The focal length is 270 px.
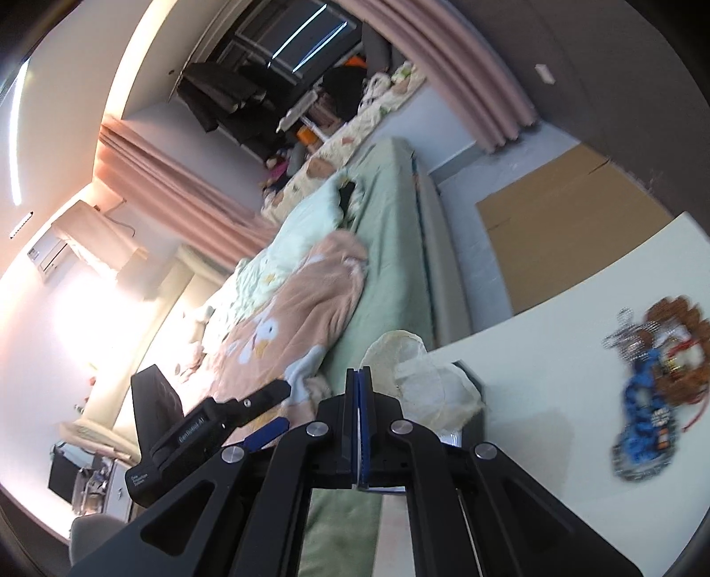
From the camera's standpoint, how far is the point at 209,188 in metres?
1.752

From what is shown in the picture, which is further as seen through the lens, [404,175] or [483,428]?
[404,175]

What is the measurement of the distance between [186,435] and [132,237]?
262.8 centimetres

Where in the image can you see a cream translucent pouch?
(417, 381)

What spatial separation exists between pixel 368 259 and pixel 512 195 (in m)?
0.875

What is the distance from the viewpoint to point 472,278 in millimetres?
968

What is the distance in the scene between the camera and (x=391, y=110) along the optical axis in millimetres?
1281

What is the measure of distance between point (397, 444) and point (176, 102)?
3235mm

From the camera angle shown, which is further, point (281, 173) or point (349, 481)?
point (281, 173)

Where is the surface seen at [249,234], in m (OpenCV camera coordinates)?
(-0.815, -0.534, 1.959)

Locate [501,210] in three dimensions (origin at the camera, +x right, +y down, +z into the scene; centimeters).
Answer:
(64.2, -40.8, 102.6)

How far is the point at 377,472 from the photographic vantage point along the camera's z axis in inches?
2.51

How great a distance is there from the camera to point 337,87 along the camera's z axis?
1453 millimetres

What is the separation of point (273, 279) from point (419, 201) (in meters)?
0.637

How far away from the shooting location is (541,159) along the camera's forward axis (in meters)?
0.959

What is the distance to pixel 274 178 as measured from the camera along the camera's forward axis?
2.252m

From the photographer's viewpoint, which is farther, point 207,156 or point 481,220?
point 207,156

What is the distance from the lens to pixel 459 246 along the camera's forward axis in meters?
1.124

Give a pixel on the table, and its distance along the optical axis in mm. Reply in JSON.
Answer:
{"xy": [554, 377], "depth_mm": 197}
